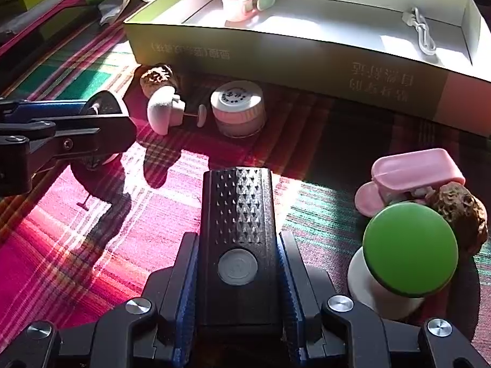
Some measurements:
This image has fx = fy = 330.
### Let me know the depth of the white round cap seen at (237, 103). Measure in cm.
16.3 cm.

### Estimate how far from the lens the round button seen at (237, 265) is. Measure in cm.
10.4 cm.

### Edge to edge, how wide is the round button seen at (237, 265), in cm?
1.3 cm.

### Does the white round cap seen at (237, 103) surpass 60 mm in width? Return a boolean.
False

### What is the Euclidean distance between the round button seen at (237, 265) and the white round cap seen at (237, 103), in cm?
8.6 cm.

